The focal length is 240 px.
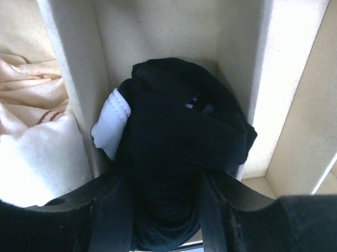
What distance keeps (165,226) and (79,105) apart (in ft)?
0.243

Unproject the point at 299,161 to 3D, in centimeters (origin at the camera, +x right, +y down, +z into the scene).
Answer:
(8.5, 2.3, 15.1)

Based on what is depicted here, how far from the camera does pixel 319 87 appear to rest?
12.5cm

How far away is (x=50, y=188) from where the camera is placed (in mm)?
93

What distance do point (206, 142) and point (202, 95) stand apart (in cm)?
2.2

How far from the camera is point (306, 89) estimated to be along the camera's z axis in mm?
135

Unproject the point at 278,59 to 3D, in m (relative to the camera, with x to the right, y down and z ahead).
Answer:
(0.061, -0.037, 0.129)

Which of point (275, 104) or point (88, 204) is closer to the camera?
point (88, 204)

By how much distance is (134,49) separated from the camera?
11.4 cm

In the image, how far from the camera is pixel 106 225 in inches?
3.22

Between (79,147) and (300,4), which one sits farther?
(300,4)

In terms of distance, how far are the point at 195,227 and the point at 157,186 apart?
0.041 metres

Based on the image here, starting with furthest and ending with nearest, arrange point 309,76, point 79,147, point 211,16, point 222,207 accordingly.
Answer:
point 309,76, point 211,16, point 79,147, point 222,207

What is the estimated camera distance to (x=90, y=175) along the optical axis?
0.099 metres

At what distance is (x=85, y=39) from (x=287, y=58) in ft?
0.346

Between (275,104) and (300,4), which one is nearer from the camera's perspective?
(300,4)

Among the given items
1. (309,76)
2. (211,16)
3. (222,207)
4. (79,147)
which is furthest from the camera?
(309,76)

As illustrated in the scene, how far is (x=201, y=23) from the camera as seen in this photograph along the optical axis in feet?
0.361

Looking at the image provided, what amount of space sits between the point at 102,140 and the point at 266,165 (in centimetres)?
14.6

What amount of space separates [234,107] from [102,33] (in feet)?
0.218

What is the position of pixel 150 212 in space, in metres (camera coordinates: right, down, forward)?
(-0.009, 0.042, 0.114)

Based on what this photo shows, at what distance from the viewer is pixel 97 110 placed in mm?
95

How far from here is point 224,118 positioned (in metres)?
0.096
